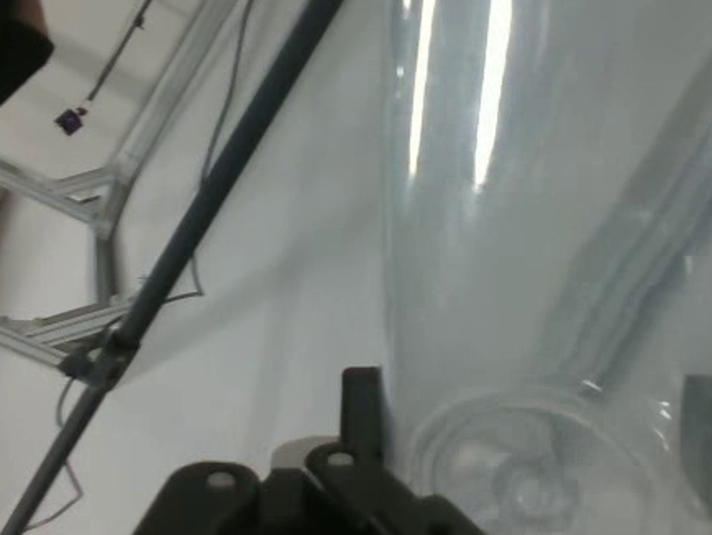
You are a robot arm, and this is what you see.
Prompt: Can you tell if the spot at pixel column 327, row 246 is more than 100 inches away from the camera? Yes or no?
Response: no

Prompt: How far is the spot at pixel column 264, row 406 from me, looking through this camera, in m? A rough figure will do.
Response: 1.83 metres

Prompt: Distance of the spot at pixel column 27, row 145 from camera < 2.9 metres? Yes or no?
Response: no

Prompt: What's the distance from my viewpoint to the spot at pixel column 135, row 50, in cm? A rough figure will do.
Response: 507 centimetres

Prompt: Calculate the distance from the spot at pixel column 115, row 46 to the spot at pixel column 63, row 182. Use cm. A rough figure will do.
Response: 78 centimetres

